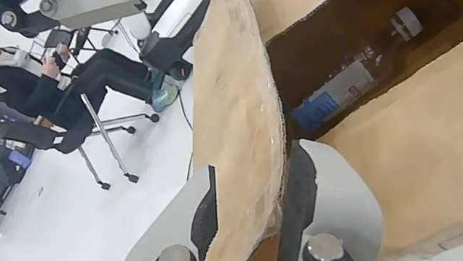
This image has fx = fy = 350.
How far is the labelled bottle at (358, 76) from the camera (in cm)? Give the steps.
Actual span: about 15.8 cm
Edge pixels: (301, 127), (419, 22)
Apparent span = sqrt((419 - 301)^2 + (127 - 22)^2) = 158 px
Depth = focal length * actual span / apparent span = 350 * 15.8 / 158 = 35.0 cm
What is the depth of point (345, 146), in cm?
19.8
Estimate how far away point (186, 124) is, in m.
2.106
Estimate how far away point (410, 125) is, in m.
0.172
